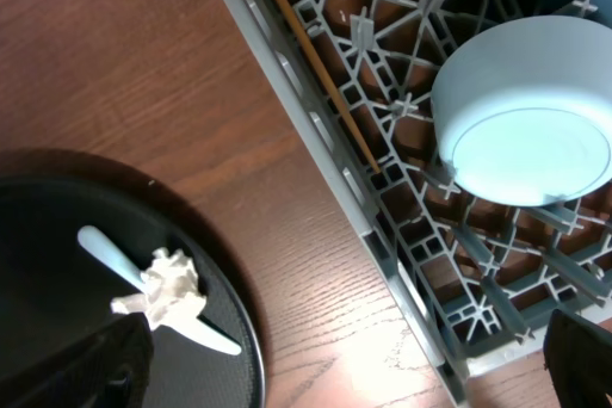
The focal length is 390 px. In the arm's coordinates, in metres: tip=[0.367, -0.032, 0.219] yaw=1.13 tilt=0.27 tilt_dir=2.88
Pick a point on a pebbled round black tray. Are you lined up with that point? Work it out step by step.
Pebbled round black tray: pixel (43, 288)
Spot straight below the gripper: (360, 227)
Error right in the image ~ -0.292 m
Error up in the image ~ -0.087 m
Image right, in the arm's axes = (cos(yaw), sin(yaw)) = (cos(1.13), sin(1.13)) = (0.427, 0.904)
Image up, in the arm's axes = (-sin(yaw), cos(yaw)) = (-0.904, 0.427)
Move = error right * image right + error up * image up = -0.292 * (0.427, 0.904) + (-0.087) * (-0.904, 0.427) = (-0.046, -0.301) m
Goal = tip + move = (0.367, -0.032) + (-0.046, -0.301) = (0.321, -0.333) m
Length of the move = sqrt((-0.046)**2 + (-0.301)**2) = 0.304 m
Lined up (within 0.02 m)? 0.304 >= 0.02, so no
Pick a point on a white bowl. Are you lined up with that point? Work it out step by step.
White bowl: pixel (538, 88)
Spot straight below the gripper: (360, 227)
Error right in the image ~ 0.084 m
Error up in the image ~ 0.074 m
Image right, in the arm's axes = (cos(yaw), sin(yaw)) = (cos(1.13), sin(1.13)) = (0.427, 0.904)
Image up, in the arm's axes = (-sin(yaw), cos(yaw)) = (-0.904, 0.427)
Move = error right * image right + error up * image up = 0.084 * (0.427, 0.904) + 0.074 * (-0.904, 0.427) = (-0.031, 0.108) m
Goal = tip + move = (0.367, -0.032) + (-0.031, 0.108) = (0.336, 0.076) m
Length of the move = sqrt((-0.031)**2 + 0.108**2) = 0.112 m
Lined up (within 0.02 m)? 0.112 >= 0.02, so no
